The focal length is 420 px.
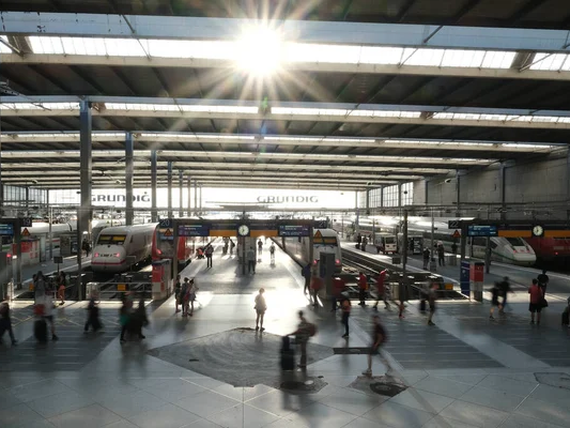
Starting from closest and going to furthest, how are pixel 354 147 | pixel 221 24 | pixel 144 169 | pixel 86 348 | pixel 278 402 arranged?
pixel 278 402
pixel 86 348
pixel 221 24
pixel 354 147
pixel 144 169

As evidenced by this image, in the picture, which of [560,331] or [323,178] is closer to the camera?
[560,331]

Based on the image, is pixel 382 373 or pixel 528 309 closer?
pixel 382 373

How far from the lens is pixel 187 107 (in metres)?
29.2

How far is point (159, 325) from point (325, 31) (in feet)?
44.5

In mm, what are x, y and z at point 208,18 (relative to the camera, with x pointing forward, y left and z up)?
(17198, 3194, 8089)

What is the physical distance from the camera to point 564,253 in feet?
103

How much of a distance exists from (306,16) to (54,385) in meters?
13.8

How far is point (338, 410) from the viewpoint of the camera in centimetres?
722

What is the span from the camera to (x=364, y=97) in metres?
24.5

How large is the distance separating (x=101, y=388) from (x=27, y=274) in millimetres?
20109

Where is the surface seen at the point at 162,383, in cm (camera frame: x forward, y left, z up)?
(830, 246, -339)

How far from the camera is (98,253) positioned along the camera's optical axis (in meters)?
25.5

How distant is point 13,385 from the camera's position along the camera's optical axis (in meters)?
8.09

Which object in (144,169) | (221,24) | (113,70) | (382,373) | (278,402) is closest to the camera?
(278,402)

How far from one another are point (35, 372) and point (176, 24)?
14391 mm

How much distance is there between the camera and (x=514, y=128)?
30.7m

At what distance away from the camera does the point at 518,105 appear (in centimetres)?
2543

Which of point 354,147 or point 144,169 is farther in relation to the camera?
point 144,169

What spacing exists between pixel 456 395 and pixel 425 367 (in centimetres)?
151

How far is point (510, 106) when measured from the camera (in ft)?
83.6

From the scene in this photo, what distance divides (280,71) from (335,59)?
2.75 m

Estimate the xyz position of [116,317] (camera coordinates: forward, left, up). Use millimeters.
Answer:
(13802, 5636, -3441)
